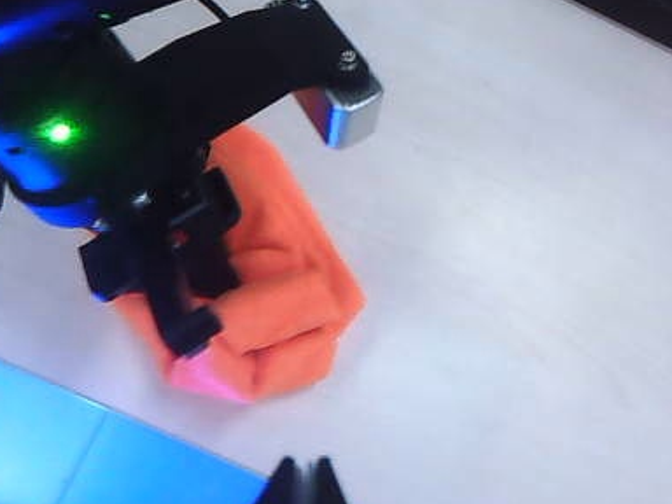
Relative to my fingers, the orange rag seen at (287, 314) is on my left.
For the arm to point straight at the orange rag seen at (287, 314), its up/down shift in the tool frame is 14.2 cm down.
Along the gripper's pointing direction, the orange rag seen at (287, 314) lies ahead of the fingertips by 18.0 cm.
